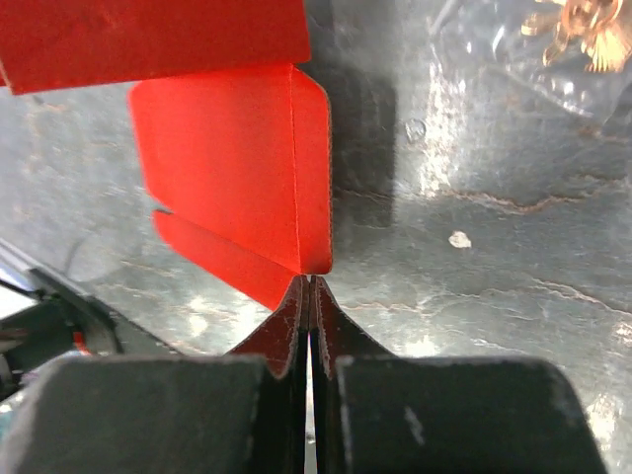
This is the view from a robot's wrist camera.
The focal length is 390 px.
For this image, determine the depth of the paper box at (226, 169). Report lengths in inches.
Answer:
Estimated at 6.9 inches.
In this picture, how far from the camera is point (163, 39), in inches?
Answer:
Around 3.7 inches.
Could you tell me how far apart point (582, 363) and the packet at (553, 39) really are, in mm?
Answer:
Roughly 98 millimeters.
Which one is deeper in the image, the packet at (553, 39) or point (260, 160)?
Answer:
Point (260, 160), it's more distant.
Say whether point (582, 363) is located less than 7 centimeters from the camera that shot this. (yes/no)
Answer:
no
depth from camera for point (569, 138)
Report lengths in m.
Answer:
Close to 0.104 meters.
